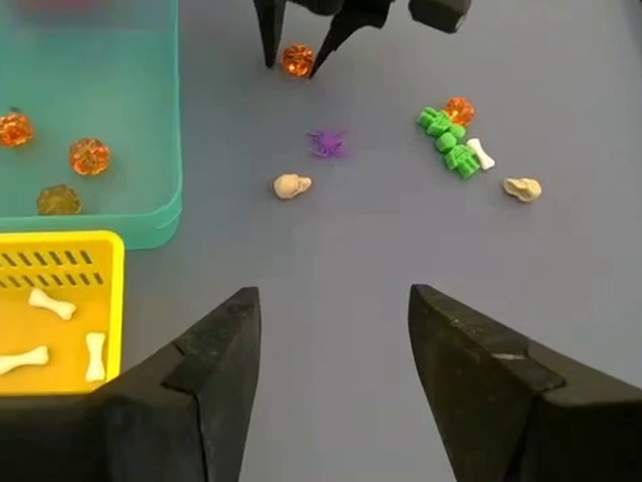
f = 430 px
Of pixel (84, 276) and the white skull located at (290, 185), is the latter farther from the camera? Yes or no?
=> Yes
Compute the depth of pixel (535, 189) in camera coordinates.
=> It's about 31.3 cm away.
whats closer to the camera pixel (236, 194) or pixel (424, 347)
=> I'd say pixel (424, 347).
